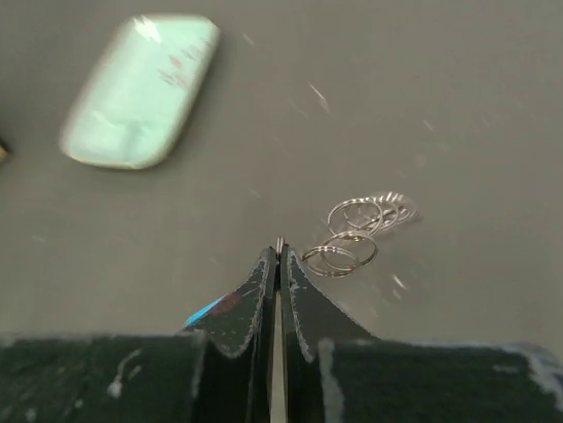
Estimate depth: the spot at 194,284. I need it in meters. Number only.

0.376

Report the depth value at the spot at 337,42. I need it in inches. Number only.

18.7

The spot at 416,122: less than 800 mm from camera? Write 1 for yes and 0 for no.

1

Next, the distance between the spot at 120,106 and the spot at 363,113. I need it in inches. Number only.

11.2

